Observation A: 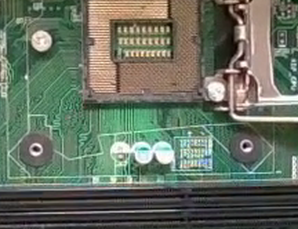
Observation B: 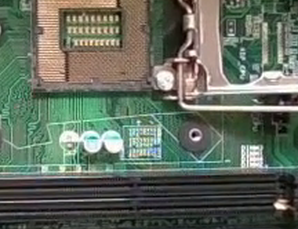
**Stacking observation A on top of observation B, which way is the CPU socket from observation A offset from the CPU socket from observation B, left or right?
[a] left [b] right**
[b]

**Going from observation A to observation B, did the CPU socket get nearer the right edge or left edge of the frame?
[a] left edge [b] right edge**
[a]

